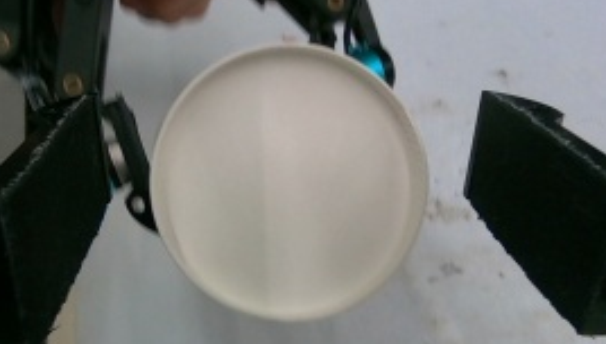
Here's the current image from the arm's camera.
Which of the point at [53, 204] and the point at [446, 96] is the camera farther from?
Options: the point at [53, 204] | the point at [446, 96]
the point at [446, 96]
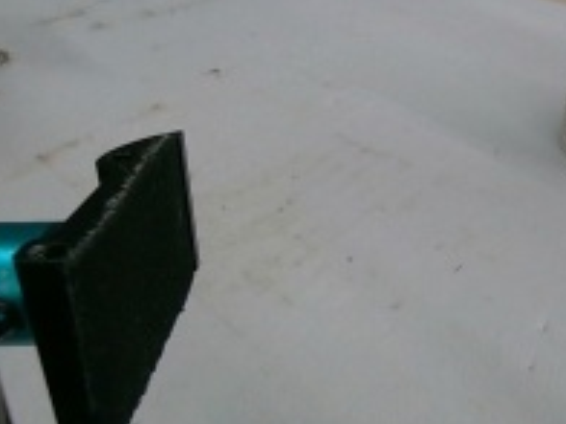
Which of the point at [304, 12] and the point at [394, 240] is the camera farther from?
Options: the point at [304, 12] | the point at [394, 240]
the point at [304, 12]
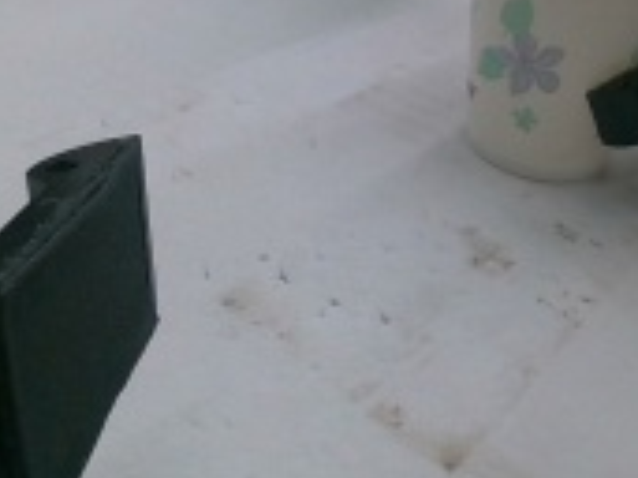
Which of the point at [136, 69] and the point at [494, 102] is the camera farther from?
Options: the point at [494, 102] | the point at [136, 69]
the point at [136, 69]
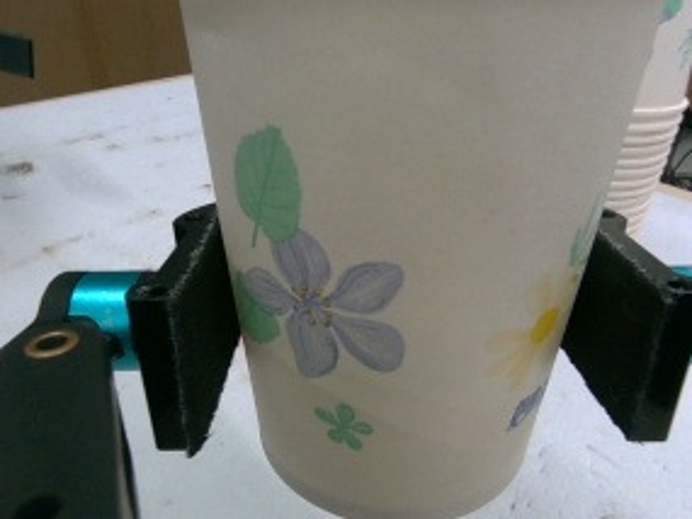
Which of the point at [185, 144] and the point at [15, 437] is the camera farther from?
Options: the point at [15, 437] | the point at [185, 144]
the point at [185, 144]
